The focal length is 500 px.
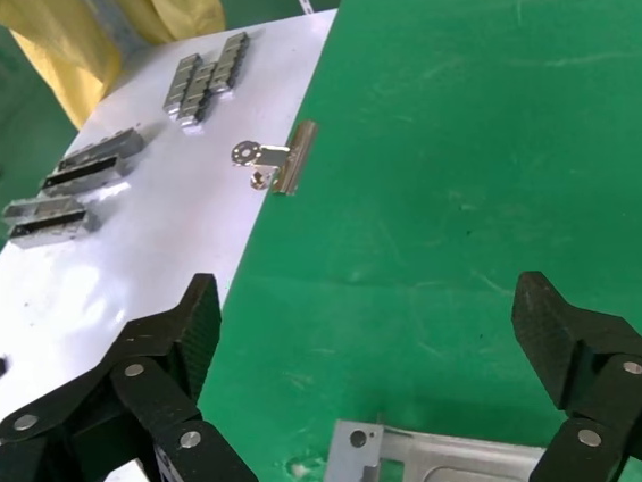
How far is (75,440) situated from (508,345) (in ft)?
0.725

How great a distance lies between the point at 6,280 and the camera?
2.128 feet

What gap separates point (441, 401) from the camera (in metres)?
0.256

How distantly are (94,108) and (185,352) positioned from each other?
32.34 inches

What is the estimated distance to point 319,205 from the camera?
0.363 meters

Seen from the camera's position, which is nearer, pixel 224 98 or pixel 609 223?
pixel 609 223

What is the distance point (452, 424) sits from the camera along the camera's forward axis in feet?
0.812

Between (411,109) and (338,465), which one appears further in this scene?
(411,109)

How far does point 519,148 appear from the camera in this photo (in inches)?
13.05

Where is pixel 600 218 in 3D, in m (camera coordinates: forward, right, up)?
(0.284, 0.163, 0.013)

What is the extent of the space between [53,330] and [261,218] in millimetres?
341

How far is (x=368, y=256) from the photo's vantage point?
32.3 centimetres

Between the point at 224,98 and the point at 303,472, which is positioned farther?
the point at 224,98

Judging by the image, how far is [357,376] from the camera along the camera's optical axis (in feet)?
0.914

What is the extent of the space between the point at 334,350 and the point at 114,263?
394 mm

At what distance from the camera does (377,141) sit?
380 mm

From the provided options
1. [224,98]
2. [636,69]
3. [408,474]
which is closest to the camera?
[408,474]

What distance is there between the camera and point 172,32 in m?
0.866

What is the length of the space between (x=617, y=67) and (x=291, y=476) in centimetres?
34.2

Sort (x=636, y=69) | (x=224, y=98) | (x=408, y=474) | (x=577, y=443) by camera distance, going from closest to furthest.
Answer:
1. (x=577, y=443)
2. (x=408, y=474)
3. (x=636, y=69)
4. (x=224, y=98)

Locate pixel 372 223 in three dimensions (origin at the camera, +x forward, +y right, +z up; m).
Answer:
(0.338, 0.035, 0.012)

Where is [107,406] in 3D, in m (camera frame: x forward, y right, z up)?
(0.106, -0.046, -0.036)
